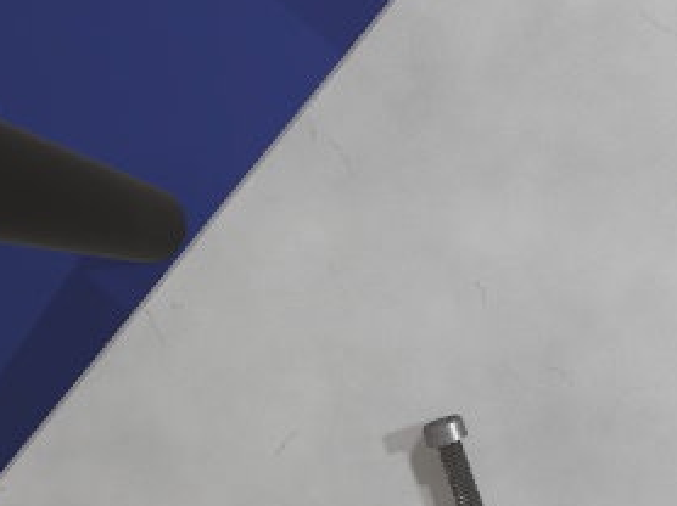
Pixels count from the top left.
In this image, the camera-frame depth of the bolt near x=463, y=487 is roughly 0.231 m.
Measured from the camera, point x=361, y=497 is 0.243 m away.
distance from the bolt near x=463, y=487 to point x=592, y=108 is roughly 0.119 m
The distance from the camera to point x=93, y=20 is 1.013 m.
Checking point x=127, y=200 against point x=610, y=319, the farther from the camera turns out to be point x=127, y=200.
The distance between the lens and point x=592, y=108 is 0.243 m.
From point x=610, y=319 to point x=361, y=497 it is 0.092 m.
